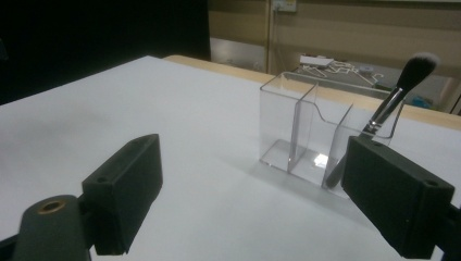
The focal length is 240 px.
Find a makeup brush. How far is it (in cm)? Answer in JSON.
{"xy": [421, 64], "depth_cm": 20.2}
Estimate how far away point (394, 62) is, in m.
1.351
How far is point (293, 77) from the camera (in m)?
0.279
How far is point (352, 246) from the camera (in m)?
0.209
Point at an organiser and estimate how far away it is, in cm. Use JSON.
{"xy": [318, 111], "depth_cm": 22.0}
